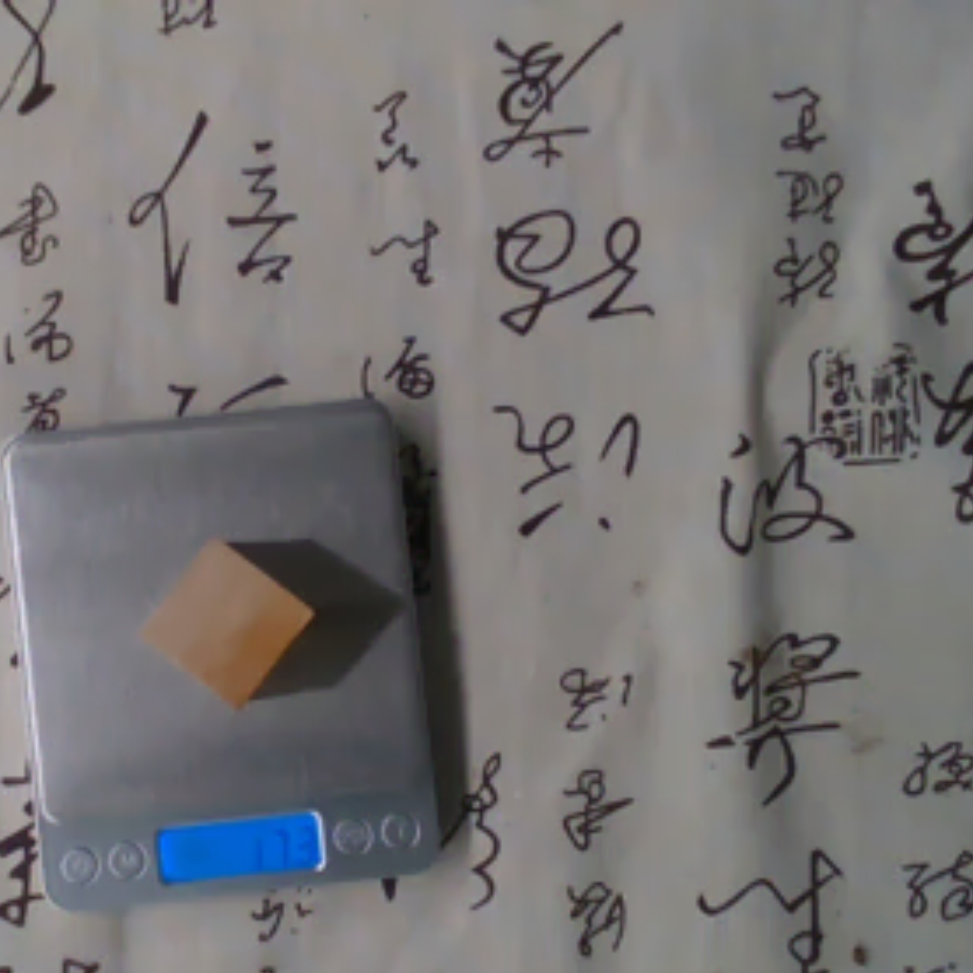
Operator: To describe the scale @ (201, 799) compared to the small tan cube @ (225, 624) in real life, which word is inaccurate, bigger or smaller?
Robot: Smaller
Operator: With the camera turning rightward, would whatever is at the centre of the current view leave the shot later or earlier than the scale @ (201, 799)?
Robot: Later
